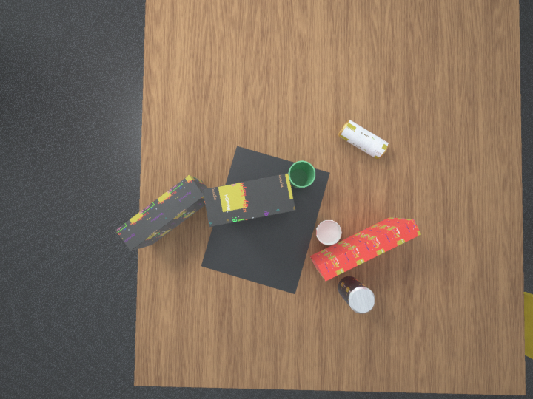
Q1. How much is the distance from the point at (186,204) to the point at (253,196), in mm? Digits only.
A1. 213

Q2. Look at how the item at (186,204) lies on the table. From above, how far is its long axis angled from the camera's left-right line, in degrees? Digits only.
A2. 37

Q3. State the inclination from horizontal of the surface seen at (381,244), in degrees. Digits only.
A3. 0

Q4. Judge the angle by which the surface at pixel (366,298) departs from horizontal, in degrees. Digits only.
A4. 0

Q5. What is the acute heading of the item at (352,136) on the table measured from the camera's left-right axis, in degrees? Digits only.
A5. 32

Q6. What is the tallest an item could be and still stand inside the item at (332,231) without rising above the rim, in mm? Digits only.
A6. 18

